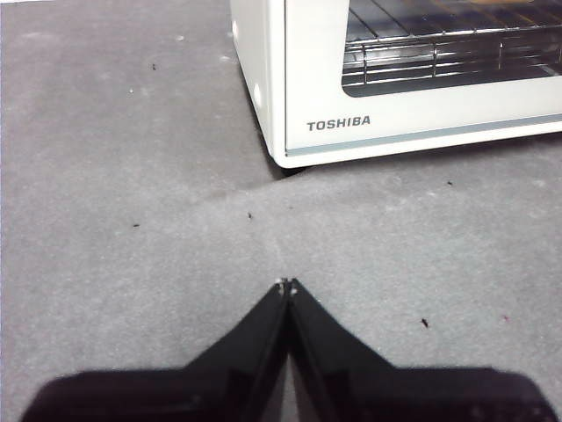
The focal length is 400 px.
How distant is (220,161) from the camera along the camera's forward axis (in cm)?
30.7

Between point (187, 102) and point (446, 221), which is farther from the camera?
point (187, 102)

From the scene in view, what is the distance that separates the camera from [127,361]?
7.54 inches

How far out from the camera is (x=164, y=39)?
48.5 cm

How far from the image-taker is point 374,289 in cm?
22.1

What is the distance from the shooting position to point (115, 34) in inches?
19.62

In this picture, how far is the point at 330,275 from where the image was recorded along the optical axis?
228mm

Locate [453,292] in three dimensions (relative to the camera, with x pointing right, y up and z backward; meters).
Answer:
(0.091, -0.044, -0.219)

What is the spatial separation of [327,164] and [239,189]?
2.78 inches

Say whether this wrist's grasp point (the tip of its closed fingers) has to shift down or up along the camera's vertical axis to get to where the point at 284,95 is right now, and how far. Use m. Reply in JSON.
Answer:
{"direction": "up", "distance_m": 0.095}

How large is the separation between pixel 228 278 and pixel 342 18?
0.151 metres

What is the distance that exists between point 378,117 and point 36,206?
0.233m

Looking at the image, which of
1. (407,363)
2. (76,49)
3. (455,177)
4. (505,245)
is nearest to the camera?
(407,363)

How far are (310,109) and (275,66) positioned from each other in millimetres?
35

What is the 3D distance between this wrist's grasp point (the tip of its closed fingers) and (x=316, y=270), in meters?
0.109

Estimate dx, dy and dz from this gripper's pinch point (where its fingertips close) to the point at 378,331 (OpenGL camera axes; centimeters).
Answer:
(4.5, -3.1, -7.9)

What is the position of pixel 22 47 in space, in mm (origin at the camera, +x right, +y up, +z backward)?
(-313, 193, -470)

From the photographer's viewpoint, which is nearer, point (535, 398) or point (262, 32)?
point (535, 398)

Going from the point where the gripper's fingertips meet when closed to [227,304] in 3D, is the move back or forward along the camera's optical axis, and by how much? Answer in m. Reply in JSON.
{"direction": "forward", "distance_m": 0.091}

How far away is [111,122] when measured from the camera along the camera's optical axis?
347 millimetres

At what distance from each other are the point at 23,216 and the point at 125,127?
0.113 metres

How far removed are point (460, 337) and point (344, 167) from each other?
0.145m

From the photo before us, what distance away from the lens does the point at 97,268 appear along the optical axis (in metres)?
0.232

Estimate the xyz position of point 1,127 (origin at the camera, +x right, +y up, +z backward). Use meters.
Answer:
(-0.245, 0.073, -0.342)

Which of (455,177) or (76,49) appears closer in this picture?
(455,177)

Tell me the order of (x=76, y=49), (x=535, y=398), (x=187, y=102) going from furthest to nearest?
(x=76, y=49), (x=187, y=102), (x=535, y=398)

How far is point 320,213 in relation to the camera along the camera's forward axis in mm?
265
